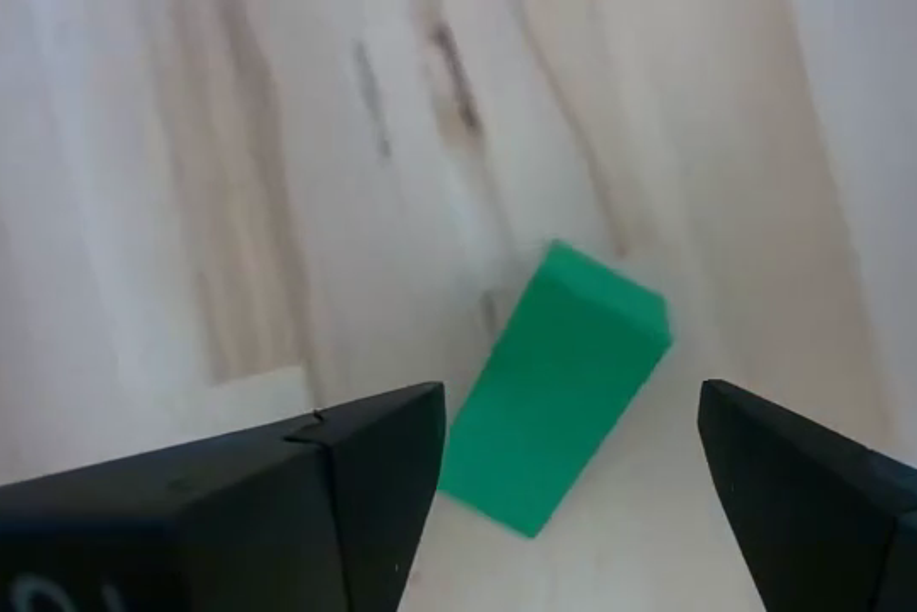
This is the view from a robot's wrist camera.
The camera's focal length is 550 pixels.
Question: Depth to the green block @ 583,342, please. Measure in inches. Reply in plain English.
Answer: The range from the camera to the green block @ 583,342 is 4.3in.

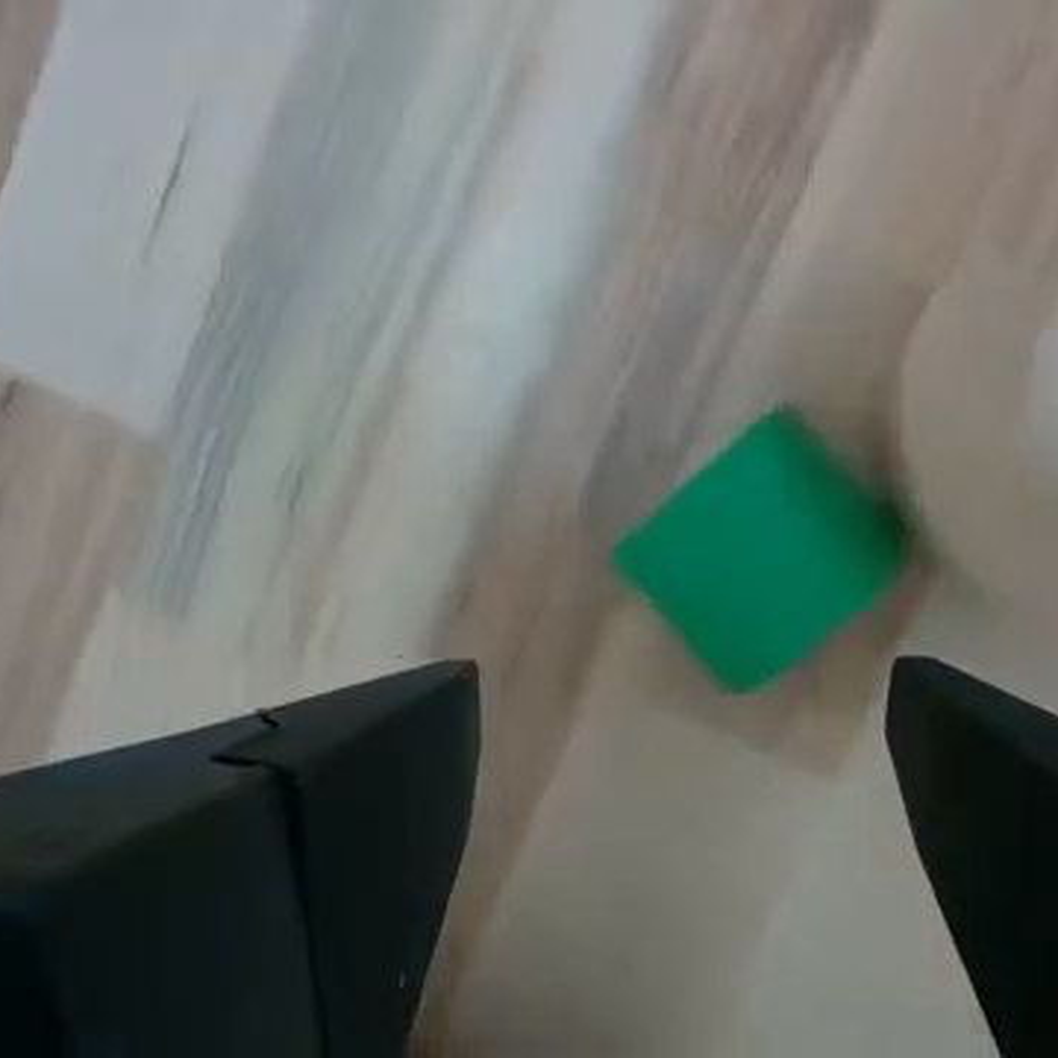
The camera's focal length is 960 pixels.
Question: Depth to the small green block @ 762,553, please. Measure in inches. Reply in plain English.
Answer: The range from the camera to the small green block @ 762,553 is 5.5in.

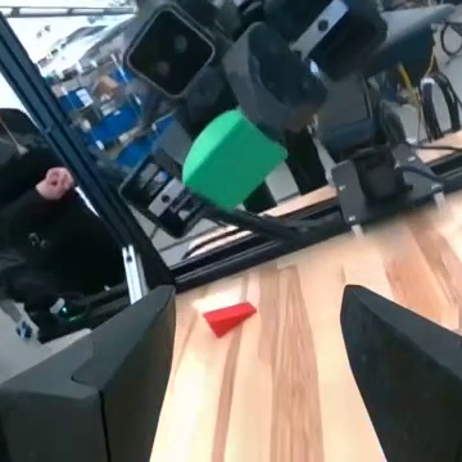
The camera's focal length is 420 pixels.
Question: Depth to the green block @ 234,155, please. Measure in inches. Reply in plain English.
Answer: The range from the camera to the green block @ 234,155 is 7.2in.

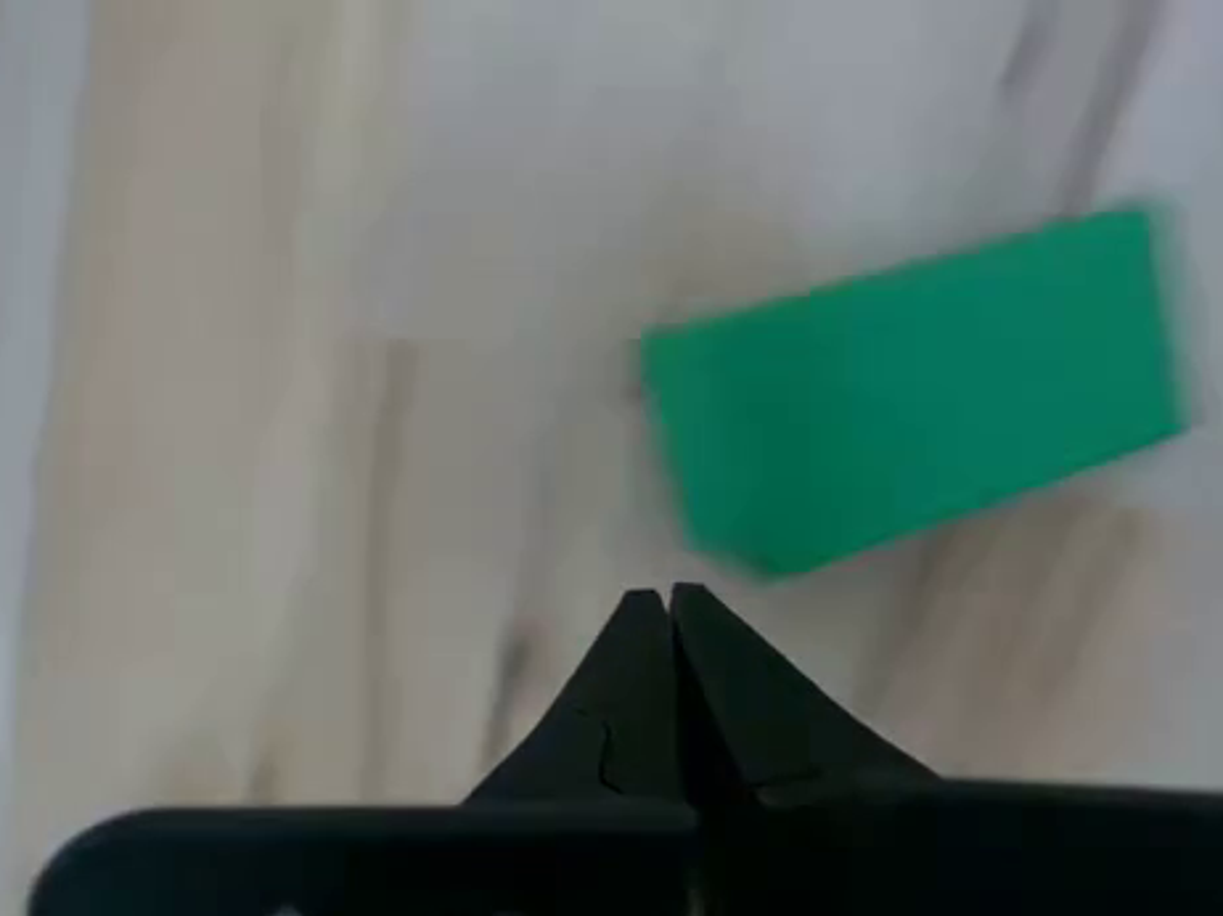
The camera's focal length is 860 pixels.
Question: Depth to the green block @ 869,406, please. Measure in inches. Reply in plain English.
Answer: The range from the camera to the green block @ 869,406 is 4.0in.

